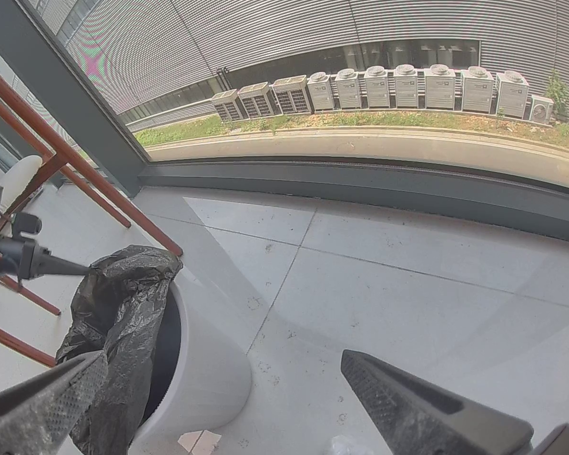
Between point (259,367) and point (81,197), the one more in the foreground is point (259,367).
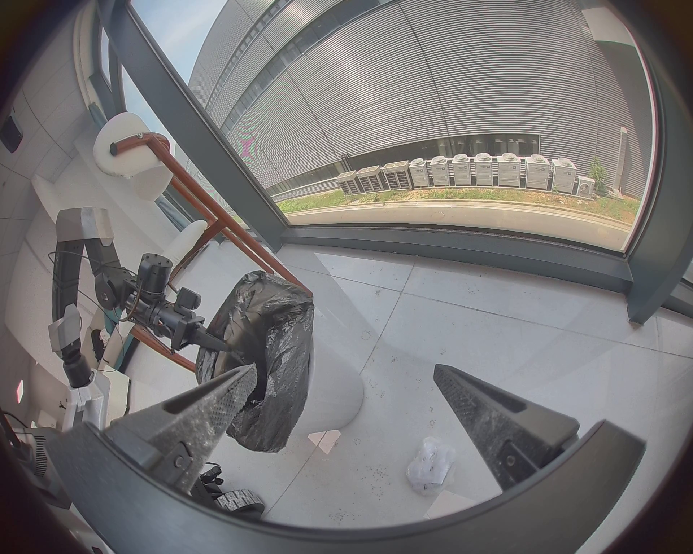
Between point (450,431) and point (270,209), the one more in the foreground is point (450,431).
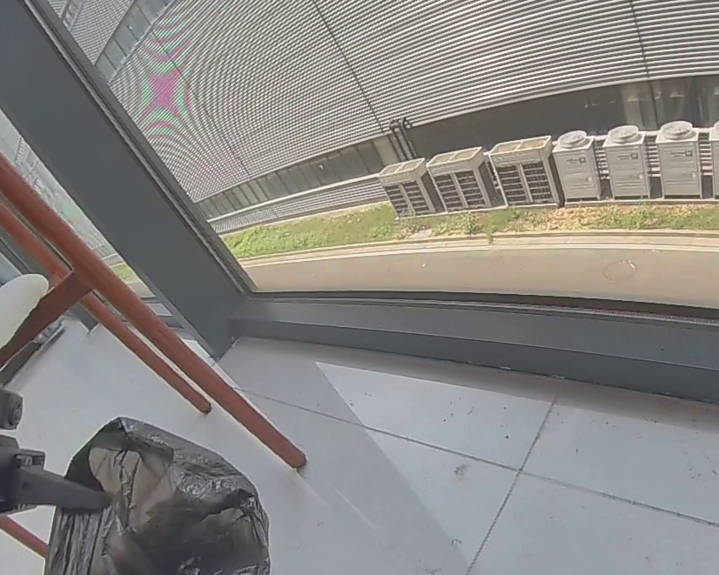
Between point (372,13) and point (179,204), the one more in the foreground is point (372,13).
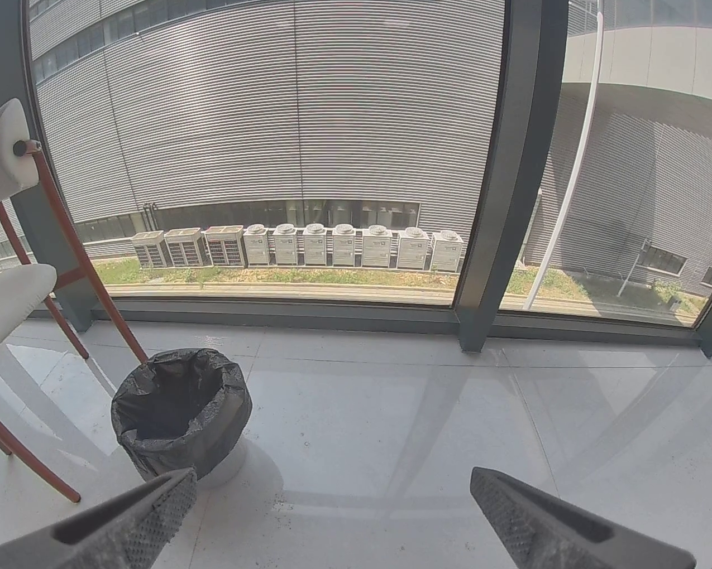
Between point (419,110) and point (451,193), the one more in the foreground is point (419,110).
